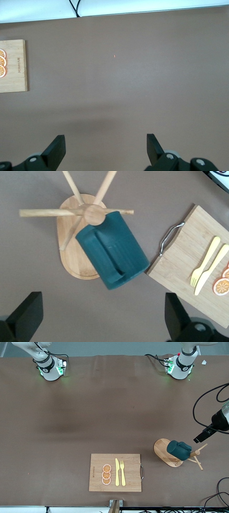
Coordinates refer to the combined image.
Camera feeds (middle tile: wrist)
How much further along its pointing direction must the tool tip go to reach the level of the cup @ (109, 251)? 118 mm.
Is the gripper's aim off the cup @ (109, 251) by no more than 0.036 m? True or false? True.
